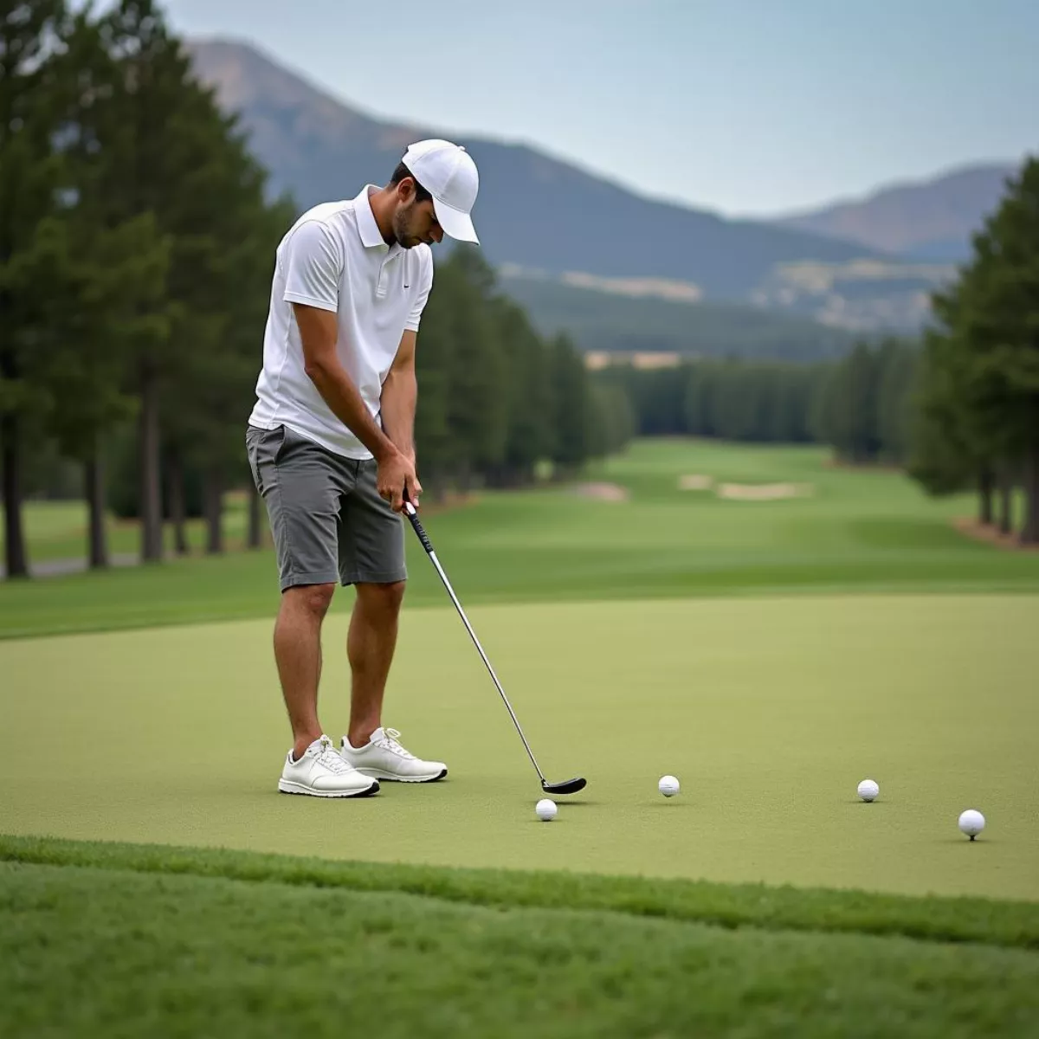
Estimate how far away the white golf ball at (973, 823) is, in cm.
423.4
